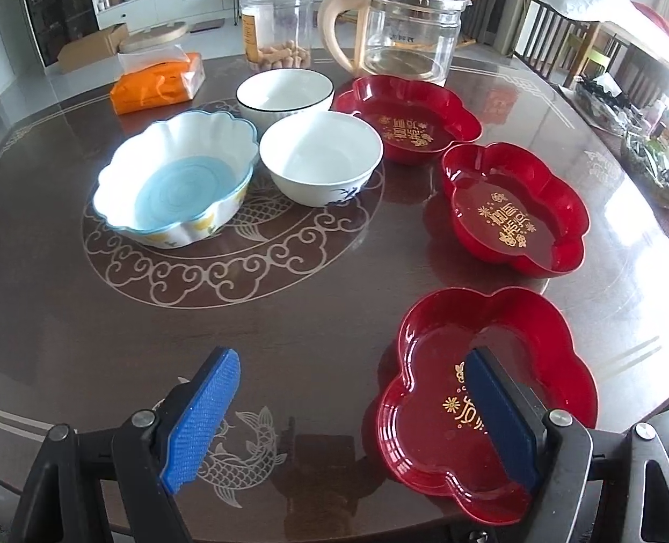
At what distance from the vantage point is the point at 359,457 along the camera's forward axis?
205 millimetres

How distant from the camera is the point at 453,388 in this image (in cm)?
22.2

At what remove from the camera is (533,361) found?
232 mm

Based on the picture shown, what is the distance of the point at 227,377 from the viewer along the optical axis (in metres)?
0.105

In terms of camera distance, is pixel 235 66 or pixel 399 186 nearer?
pixel 399 186

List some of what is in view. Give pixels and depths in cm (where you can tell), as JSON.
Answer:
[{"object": "dark-rimmed white bowl", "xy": [284, 93], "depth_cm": 36.3}, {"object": "glass kettle", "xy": [410, 27]}, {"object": "orange tissue pack", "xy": [157, 80], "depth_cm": 38.5}, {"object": "plain white bowl", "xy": [321, 155], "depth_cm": 31.8}]

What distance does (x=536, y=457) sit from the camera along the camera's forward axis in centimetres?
6.0

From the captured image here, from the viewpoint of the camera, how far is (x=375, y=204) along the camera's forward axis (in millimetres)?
321

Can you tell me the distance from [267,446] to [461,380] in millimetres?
149

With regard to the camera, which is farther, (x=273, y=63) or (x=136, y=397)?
(x=273, y=63)

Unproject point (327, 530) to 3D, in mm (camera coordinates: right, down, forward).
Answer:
(-7, 178, 175)

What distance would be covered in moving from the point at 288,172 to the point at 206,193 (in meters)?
0.087

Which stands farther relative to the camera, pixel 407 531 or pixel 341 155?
pixel 341 155

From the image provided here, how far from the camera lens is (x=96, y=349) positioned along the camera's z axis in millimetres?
230

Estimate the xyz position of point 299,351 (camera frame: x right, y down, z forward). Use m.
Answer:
(-0.026, 0.060, 0.243)

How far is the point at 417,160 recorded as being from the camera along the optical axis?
0.328m

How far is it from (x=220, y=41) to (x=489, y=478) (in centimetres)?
245.9

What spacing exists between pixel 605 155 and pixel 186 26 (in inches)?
108.00
